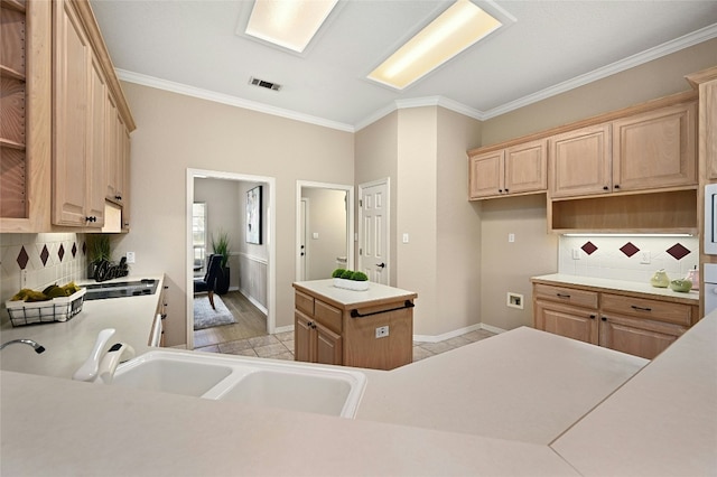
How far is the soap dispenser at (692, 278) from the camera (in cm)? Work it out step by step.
Edge pixels: (694, 265), (694, 289)
Actual span ≈ 19.1 cm
Span in pixels = 289 - 265 = 24 px
Focal length ≈ 310 px
Distance from the camera = focal length · actual span / span in pixels = 310 · 19.1 / 24 = 246.7 cm
